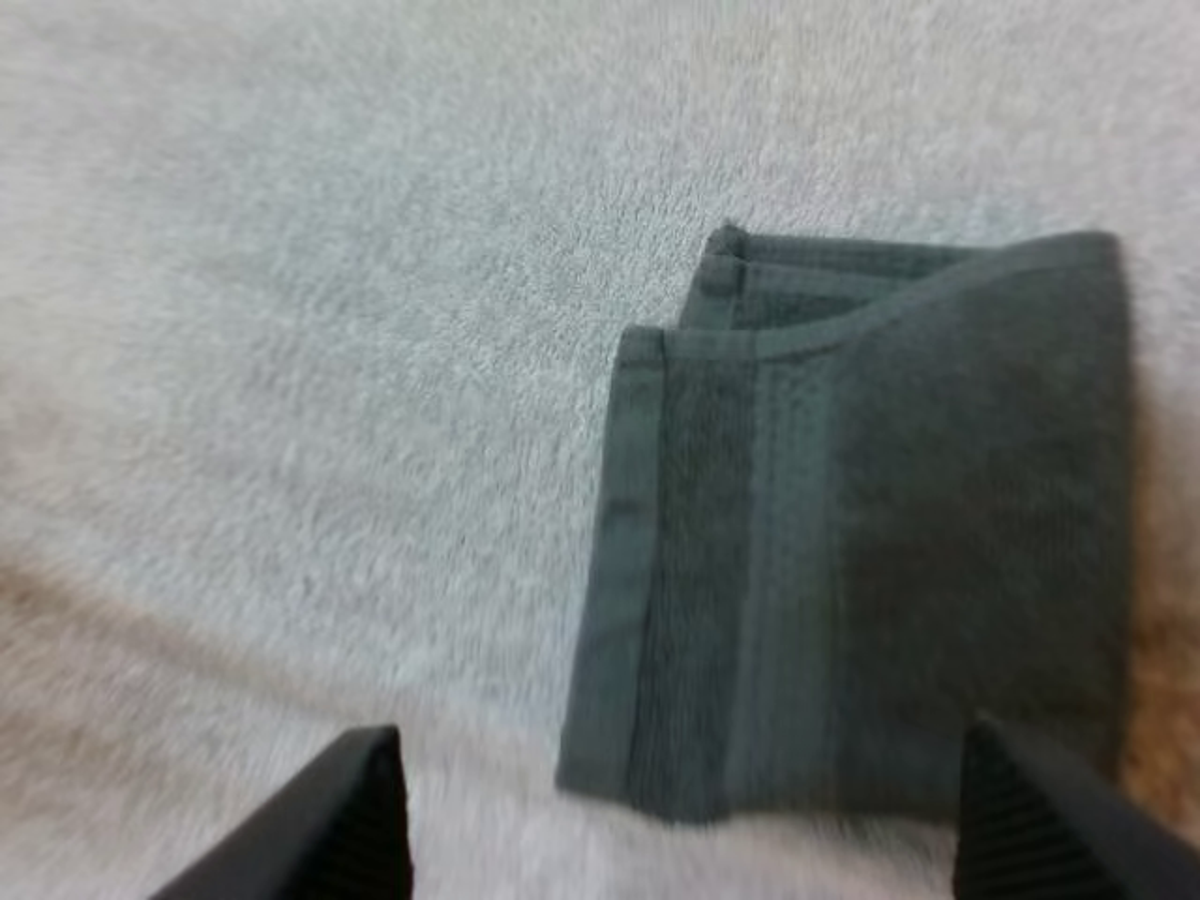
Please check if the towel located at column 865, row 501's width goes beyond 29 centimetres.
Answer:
no
